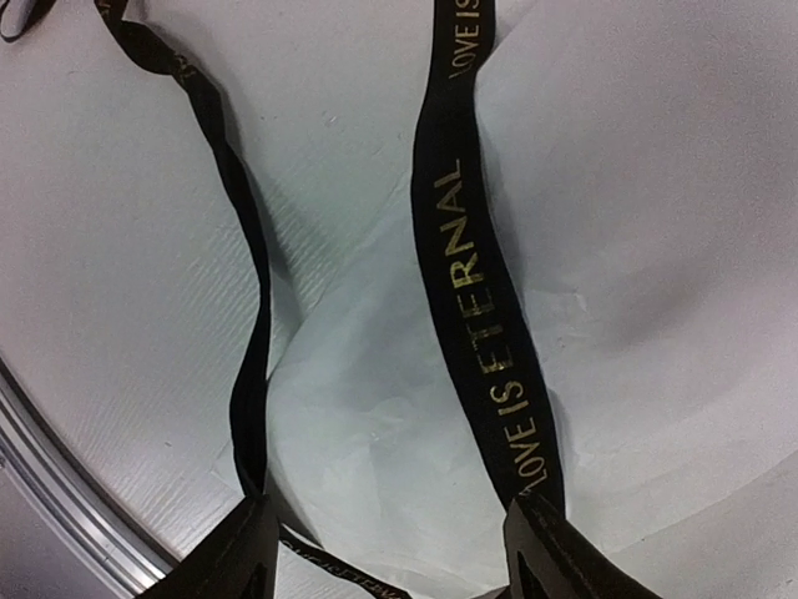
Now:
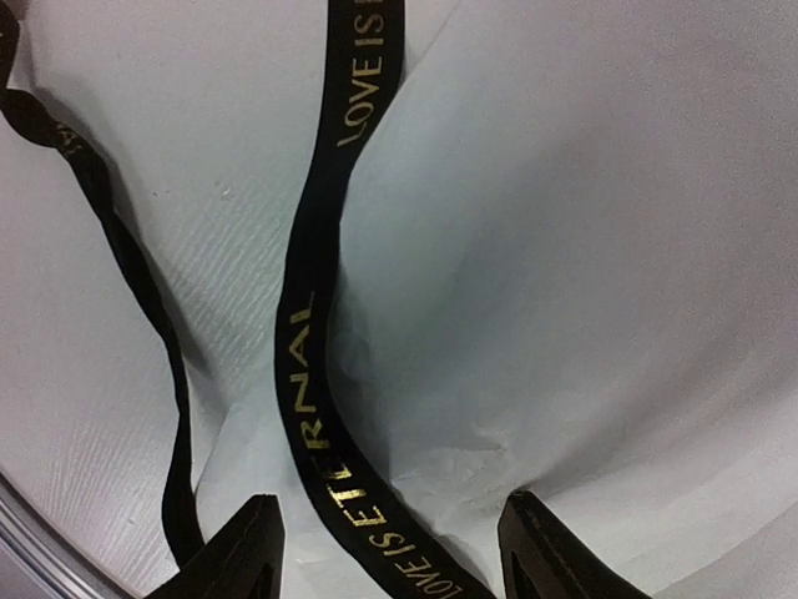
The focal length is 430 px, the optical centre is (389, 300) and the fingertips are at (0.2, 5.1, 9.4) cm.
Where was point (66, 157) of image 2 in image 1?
[181, 81]
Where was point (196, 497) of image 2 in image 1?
[269, 383]
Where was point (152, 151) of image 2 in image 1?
[264, 82]
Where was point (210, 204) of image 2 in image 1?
[314, 128]
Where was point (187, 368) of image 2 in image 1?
[268, 274]
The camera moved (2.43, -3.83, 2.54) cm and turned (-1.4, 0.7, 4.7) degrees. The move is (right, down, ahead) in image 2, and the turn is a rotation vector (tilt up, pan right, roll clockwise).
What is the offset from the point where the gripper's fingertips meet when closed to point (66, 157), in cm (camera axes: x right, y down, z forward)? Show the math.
Same point in image 1: (181, 81)
Lens distortion: too large to triangulate
Depth: about 13.2 cm
Right of the camera: about -12.9 cm
Down from the camera: about -5.7 cm
From the fingertips = (right, down, depth) - fingertips = (-12.9, -5.7, 13.2) - (0.2, 5.1, 9.4) = (-13.1, -10.8, 3.8) cm
If I closed now, would that point be between the fingertips? no
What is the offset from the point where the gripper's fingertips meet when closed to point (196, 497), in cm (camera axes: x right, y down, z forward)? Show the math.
Same point in image 1: (269, 383)
Lens distortion: too large to triangulate
Depth: about 13.8 cm
Right of the camera: about -7.2 cm
Down from the camera: about 7.3 cm
From the fingertips = (right, down, depth) - fingertips = (-7.2, 7.3, 13.8) - (0.2, 5.1, 9.4) = (-7.4, 2.2, 4.4) cm
If I closed now, would that point be between the fingertips? no
